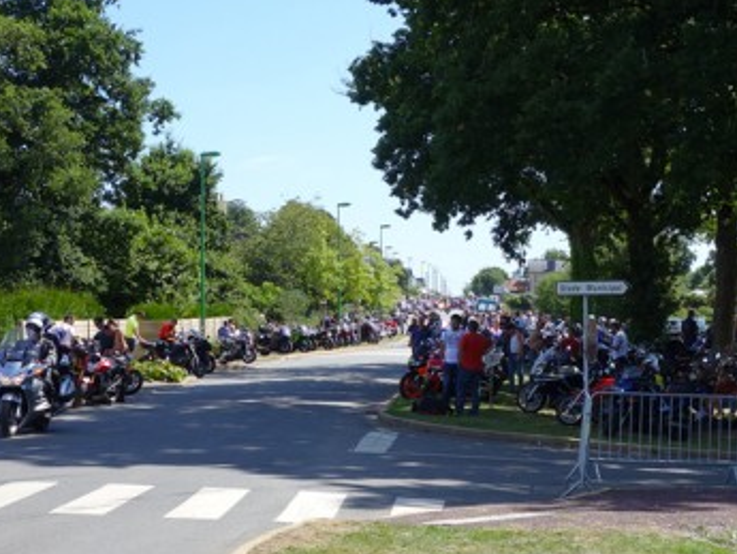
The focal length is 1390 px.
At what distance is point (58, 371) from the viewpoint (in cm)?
2366

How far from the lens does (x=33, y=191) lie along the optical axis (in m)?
50.4

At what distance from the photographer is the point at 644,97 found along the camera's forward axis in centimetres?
2083

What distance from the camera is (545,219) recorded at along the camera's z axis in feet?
133

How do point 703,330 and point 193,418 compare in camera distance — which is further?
point 703,330

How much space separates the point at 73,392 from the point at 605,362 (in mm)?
9928

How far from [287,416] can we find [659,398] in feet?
29.9

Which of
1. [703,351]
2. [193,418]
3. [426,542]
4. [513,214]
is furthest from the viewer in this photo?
[513,214]

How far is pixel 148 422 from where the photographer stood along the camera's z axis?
23.4 m

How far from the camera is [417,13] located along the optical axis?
2749 centimetres

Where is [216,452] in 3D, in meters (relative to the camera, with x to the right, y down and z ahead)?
(-2.02, 2.34, 18.56)

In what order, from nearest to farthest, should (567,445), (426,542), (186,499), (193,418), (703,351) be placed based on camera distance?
(426,542) → (186,499) → (567,445) → (193,418) → (703,351)

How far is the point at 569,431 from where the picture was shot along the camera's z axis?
71.9 feet

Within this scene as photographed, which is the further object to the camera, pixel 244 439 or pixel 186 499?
pixel 244 439

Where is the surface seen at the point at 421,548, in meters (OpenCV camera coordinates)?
(0.38, 1.93, 9.84)

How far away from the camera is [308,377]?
39.3 m

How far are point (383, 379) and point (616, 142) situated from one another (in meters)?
18.6

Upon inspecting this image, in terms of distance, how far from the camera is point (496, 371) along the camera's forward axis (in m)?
30.2

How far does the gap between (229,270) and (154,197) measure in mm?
5736

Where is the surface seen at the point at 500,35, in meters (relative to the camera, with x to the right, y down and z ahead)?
(2.29, -4.15, 24.23)

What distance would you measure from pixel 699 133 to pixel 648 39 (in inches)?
68.5

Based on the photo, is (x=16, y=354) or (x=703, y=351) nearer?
(x=16, y=354)

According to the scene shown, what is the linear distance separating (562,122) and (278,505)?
34.2 ft
